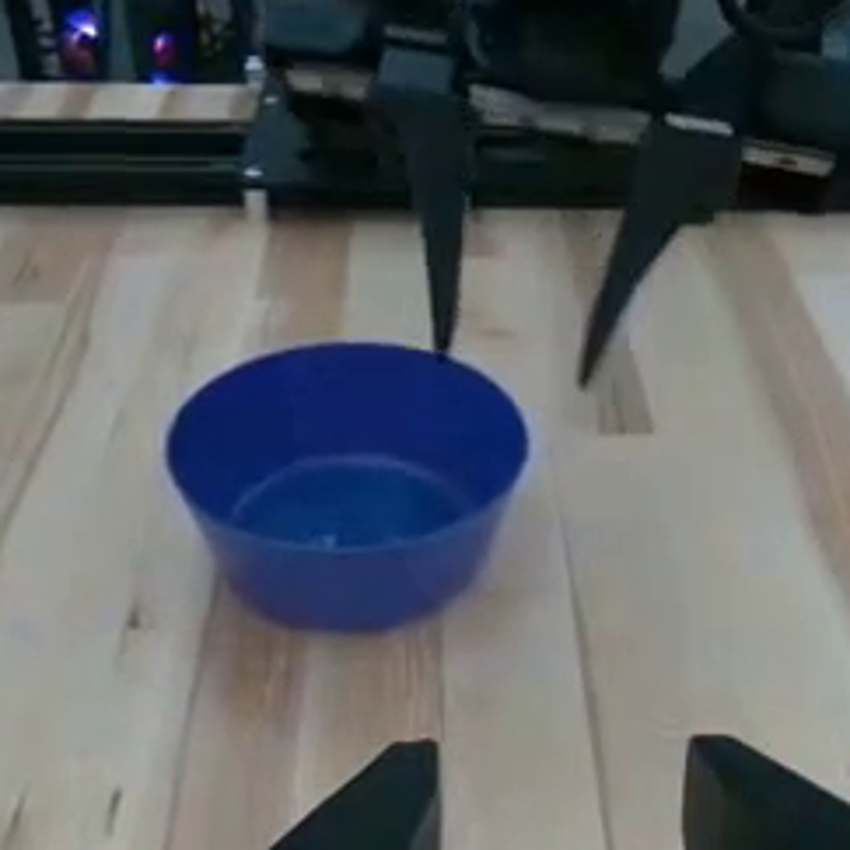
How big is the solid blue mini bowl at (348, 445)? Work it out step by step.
True span ~ 11.5 cm
Edges: (176, 486), (512, 486)
Apparent span = 512 - 176 = 336 px
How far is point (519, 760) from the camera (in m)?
0.337
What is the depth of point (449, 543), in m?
0.355
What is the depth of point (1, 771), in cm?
32.9
